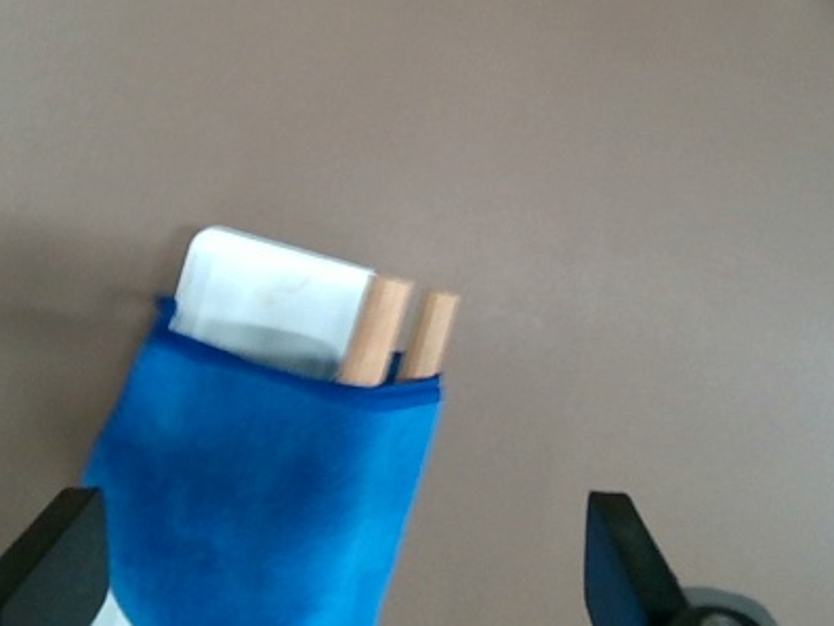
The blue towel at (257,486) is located 0.149 meters from the end effector's fingertips.
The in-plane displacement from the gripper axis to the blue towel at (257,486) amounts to 0.042 meters left and 0.044 meters down.
